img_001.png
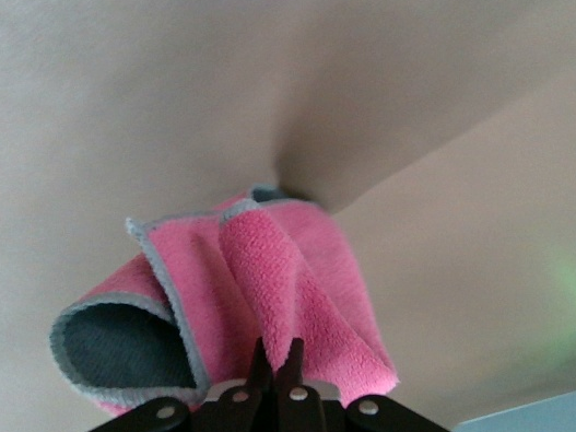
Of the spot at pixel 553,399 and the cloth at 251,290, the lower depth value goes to the cloth at 251,290.
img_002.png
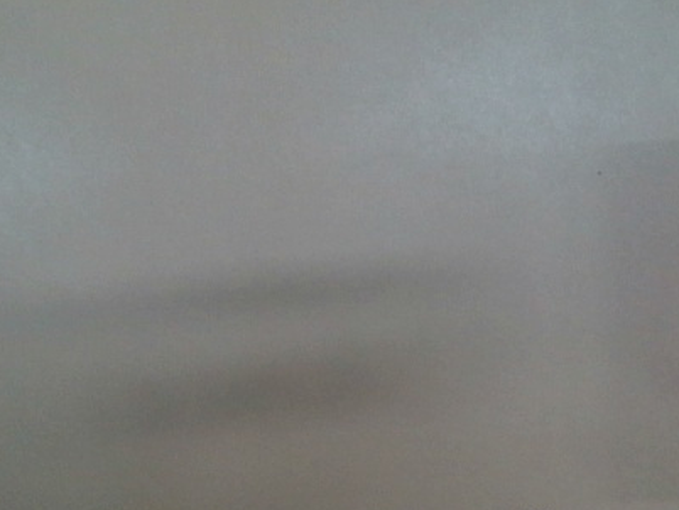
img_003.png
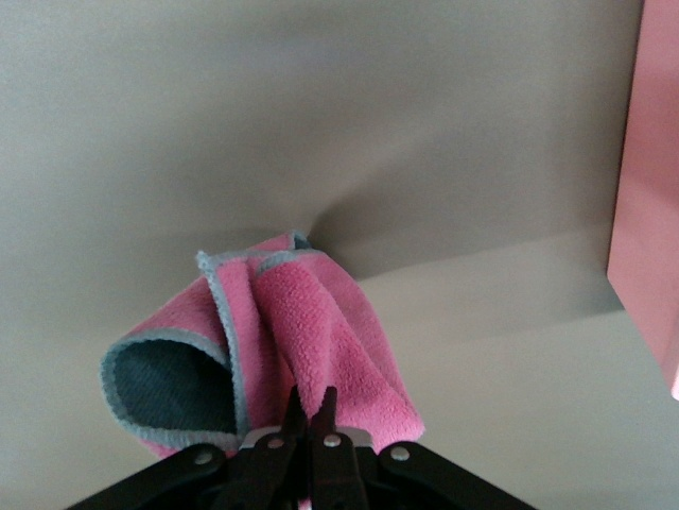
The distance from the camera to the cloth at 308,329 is 15.1 centimeters.
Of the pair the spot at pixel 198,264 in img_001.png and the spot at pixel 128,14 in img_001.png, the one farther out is the spot at pixel 128,14 in img_001.png.
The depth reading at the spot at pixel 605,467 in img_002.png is 59.6 centimeters.
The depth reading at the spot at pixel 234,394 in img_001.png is 11.9 centimeters.
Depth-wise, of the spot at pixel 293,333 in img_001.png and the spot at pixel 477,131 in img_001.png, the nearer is the spot at pixel 293,333 in img_001.png.
